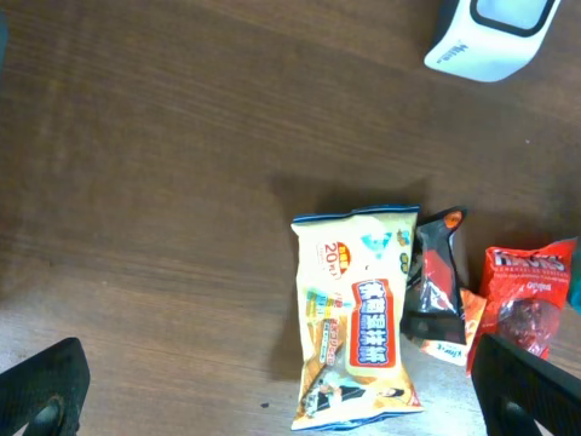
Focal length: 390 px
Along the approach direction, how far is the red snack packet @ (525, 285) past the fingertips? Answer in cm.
Around 26.0 centimetres.
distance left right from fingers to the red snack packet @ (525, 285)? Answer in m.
Right: 0.249 metres.
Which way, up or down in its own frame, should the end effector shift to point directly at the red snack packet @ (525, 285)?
Down.
